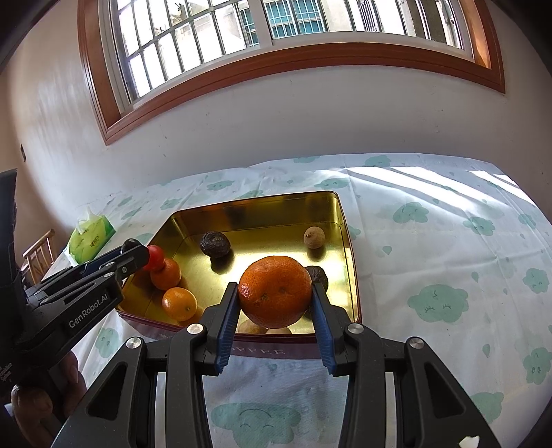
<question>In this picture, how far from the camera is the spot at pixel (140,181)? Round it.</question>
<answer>Approximately 77 cm.</answer>
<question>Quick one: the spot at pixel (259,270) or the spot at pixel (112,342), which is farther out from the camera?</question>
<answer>The spot at pixel (112,342) is further.</answer>
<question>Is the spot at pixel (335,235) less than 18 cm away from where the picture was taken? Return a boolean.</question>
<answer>false</answer>
